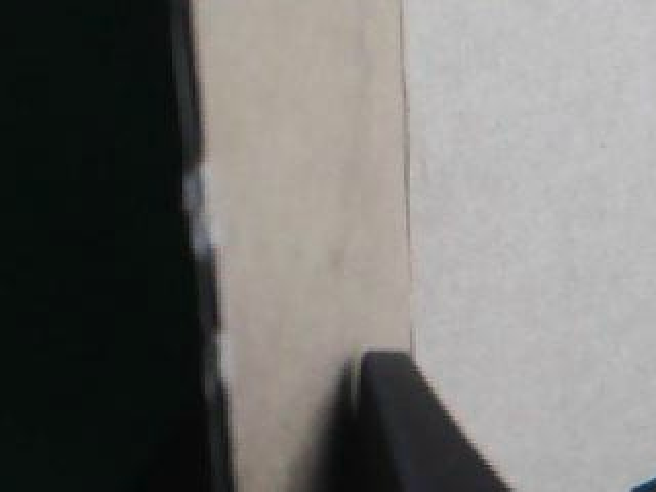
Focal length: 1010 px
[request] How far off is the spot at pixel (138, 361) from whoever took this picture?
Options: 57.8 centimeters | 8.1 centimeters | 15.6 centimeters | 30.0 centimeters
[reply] 15.6 centimeters
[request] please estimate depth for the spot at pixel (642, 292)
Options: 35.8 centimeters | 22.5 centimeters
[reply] 22.5 centimeters
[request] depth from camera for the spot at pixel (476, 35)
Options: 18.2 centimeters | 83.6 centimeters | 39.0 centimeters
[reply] 18.2 centimeters
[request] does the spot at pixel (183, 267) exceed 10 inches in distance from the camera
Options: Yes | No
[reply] No
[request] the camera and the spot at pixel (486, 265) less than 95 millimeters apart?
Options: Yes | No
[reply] No
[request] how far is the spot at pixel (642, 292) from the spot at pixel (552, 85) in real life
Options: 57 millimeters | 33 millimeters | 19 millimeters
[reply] 57 millimeters
